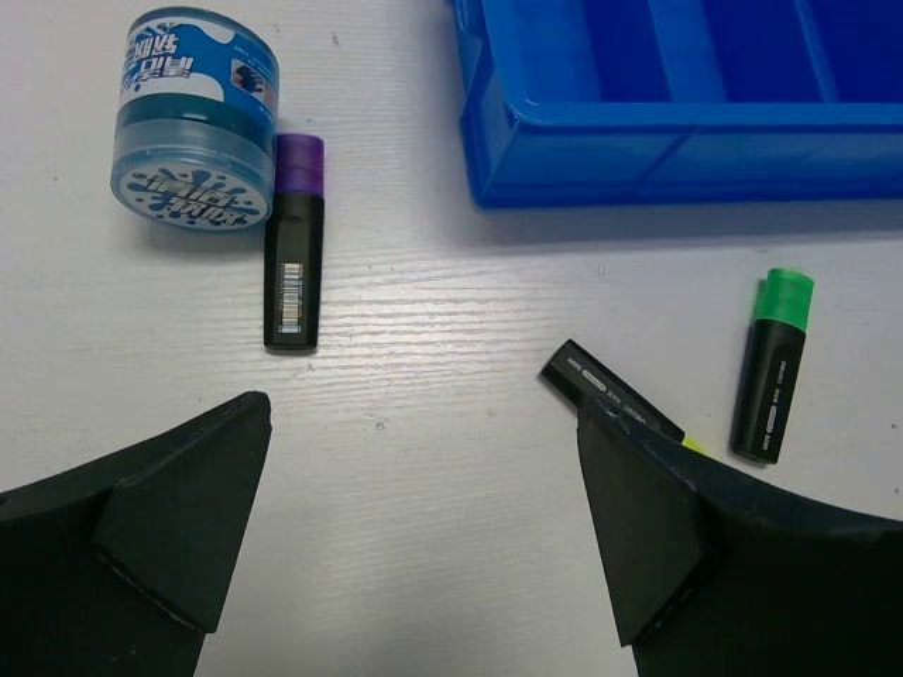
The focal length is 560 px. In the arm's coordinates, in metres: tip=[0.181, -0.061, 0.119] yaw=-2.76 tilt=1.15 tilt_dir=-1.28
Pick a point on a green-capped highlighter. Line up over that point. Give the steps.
Green-capped highlighter: at (773, 367)
Spot straight below the gripper: (382, 441)
Gap right in the picture ≈ 0.199 m
Gap up in the picture ≈ 0.040 m
Picture right, in the arm's axes = (cos(yaw), sin(yaw)) = (cos(-2.76), sin(-2.76)) = (-0.928, -0.372)
Picture up, in the arm's axes = (-sin(yaw), cos(yaw)) = (0.372, -0.928)
Move = gap right × picture right + gap up × picture up = 0.199 × (-0.928, -0.372) + 0.040 × (0.372, -0.928) = (-0.170, -0.111) m
Target = tip + move = (0.181, -0.061) + (-0.170, -0.111) = (0.011, -0.172) m
Length of the move = √((-0.170)² + (-0.111)²) = 0.203 m
Lined up to begin with (within 0.02 m)? 0.203 ≥ 0.02, so no
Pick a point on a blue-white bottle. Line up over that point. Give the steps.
Blue-white bottle: at (195, 120)
Spot straight below the gripper: (382, 441)
Gap right in the picture ≈ -0.081 m
Gap up in the picture ≈ 0.114 m
Picture right, in the arm's axes = (cos(yaw), sin(yaw)) = (cos(-2.76), sin(-2.76)) = (-0.928, -0.372)
Picture up, in the arm's axes = (-sin(yaw), cos(yaw)) = (0.372, -0.928)
Move = gap right × picture right + gap up × picture up = -0.081 × (-0.928, -0.372) + 0.114 × (0.372, -0.928) = (0.118, -0.076) m
Target = tip + move = (0.181, -0.061) + (0.118, -0.076) = (0.299, -0.137) m
Length of the move = √(0.118² + (-0.076)²) = 0.140 m
Lined up to begin with (within 0.02 m)? 0.140 ≥ 0.02, so no
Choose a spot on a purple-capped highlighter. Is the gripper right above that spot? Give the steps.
Purple-capped highlighter: at (294, 246)
Spot straight below the gripper: (382, 441)
Gap right in the picture ≈ -0.045 m
Gap up in the picture ≈ 0.087 m
Picture right, in the arm's axes = (cos(yaw), sin(yaw)) = (cos(-2.76), sin(-2.76)) = (-0.928, -0.372)
Picture up, in the arm's axes = (-sin(yaw), cos(yaw)) = (0.372, -0.928)
Move = gap right × picture right + gap up × picture up = -0.045 × (-0.928, -0.372) + 0.087 × (0.372, -0.928) = (0.074, -0.064) m
Target = tip + move = (0.181, -0.061) + (0.074, -0.064) = (0.255, -0.125) m
Length of the move = √(0.074² + (-0.064)²) = 0.098 m
Lined up (within 0.02 m)? 0.098 ≥ 0.02, so no
